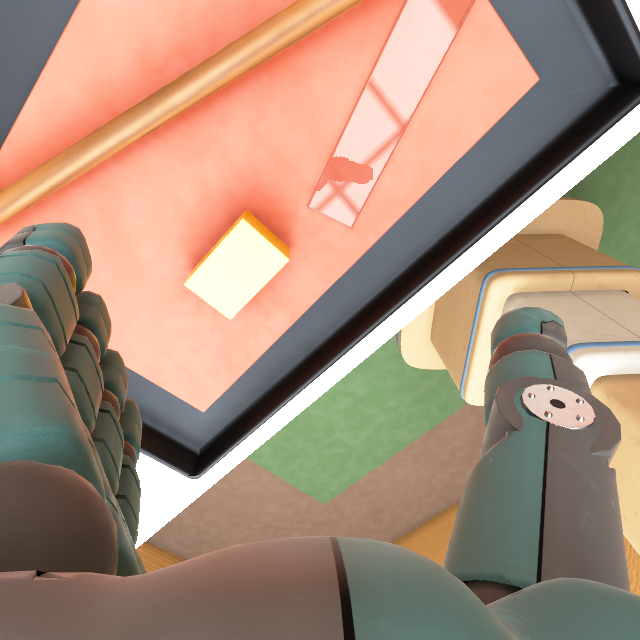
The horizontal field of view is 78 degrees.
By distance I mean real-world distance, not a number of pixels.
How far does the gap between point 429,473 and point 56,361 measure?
1869 mm

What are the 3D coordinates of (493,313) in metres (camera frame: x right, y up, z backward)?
(0.353, 0.013, -0.797)

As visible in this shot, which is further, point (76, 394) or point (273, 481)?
point (273, 481)

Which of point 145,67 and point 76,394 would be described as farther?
point 145,67

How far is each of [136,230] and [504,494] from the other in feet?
1.28

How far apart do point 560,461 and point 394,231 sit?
0.34 metres

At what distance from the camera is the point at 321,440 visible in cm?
158.7

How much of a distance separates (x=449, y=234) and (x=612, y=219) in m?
1.13

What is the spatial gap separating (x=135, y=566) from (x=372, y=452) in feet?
5.46

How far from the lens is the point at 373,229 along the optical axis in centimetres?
39.8

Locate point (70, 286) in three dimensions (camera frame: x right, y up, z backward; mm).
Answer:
(-76, 10, -119)

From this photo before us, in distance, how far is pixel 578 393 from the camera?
0.382 feet

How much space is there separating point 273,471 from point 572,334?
1.34 meters

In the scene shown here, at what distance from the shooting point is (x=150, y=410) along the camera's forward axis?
0.50 meters

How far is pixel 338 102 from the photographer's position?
342 mm

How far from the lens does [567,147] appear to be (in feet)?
1.16

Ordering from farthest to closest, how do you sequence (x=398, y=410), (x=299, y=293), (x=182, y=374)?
(x=398, y=410) > (x=182, y=374) > (x=299, y=293)

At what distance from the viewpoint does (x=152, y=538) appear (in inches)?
72.46

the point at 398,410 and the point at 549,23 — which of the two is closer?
the point at 549,23

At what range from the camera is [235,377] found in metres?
0.48

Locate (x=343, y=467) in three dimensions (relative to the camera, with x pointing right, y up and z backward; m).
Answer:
(0.100, -0.629, -1.670)

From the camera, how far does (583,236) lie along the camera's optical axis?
1020mm

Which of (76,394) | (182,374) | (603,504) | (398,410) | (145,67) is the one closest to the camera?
(603,504)
